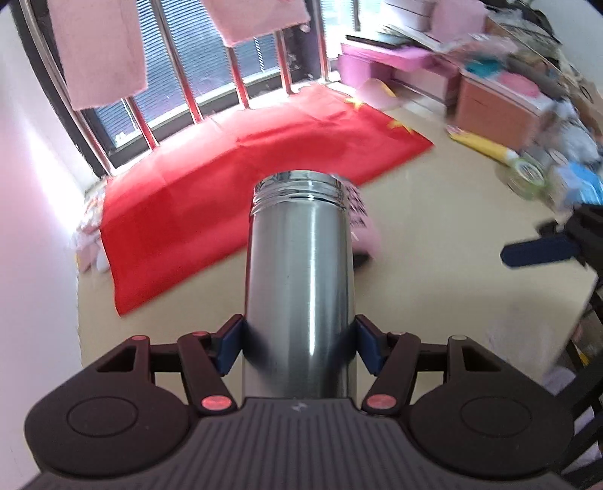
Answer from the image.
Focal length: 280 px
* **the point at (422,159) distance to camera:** 479 mm
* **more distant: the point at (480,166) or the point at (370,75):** the point at (370,75)
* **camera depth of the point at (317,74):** 730 mm
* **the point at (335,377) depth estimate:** 118 mm
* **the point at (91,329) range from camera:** 373 mm
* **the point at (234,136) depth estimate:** 526 mm
